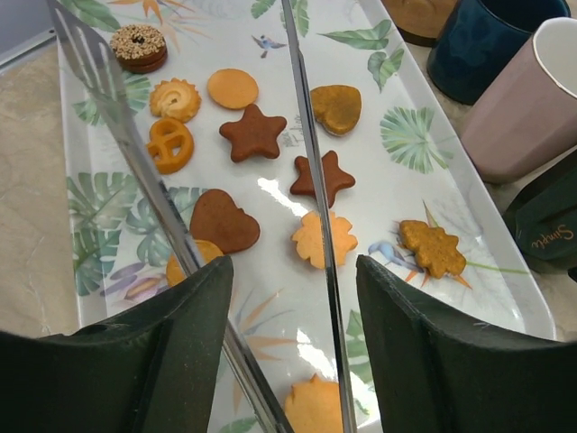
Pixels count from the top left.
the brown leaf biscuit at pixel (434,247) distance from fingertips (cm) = 15.3
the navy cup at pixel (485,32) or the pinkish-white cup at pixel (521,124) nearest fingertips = pinkish-white cup
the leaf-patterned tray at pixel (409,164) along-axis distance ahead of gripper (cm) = 14.9
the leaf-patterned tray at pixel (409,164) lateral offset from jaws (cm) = right by 9.8
